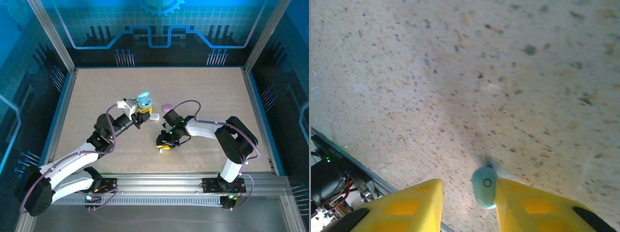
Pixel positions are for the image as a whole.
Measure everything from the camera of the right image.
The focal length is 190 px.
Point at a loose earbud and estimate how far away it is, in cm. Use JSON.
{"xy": [485, 187], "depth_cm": 10.2}
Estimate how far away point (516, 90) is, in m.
0.073
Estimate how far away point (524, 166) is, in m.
0.090
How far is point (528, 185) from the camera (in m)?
0.095
